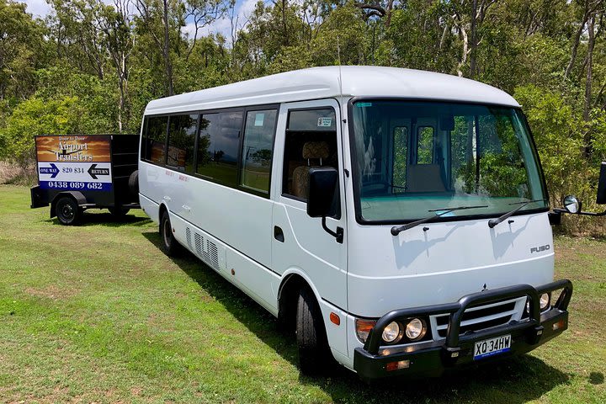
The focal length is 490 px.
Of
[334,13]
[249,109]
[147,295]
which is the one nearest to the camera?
[249,109]

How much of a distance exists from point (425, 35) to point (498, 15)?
18.8ft

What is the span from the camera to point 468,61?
18344 mm

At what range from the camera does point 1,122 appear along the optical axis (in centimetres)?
2778

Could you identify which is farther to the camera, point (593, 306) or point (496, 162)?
point (593, 306)

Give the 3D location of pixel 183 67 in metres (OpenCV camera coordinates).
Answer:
(-7.58, -8.55, 31.00)

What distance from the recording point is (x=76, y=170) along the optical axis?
35.6 ft

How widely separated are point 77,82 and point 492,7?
2158cm

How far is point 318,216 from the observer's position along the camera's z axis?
348 cm

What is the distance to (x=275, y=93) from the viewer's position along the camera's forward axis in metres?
4.59

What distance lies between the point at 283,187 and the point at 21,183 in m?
19.5

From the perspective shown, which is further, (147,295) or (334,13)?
(334,13)

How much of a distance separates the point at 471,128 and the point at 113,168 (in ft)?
28.1

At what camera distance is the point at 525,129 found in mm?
4164

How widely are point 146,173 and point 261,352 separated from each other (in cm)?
563

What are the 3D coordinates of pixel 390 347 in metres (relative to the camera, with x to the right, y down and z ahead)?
(0.58, 0.96, 3.22)

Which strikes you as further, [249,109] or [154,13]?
[154,13]

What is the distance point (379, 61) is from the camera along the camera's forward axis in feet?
55.6

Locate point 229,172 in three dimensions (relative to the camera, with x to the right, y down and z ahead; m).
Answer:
(-0.85, -0.33, 5.61)

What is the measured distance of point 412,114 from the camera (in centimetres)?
370

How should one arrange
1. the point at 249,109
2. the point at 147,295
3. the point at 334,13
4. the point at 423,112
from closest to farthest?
the point at 423,112, the point at 249,109, the point at 147,295, the point at 334,13

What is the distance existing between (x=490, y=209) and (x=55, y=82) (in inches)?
1368

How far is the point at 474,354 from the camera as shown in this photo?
11.0 feet
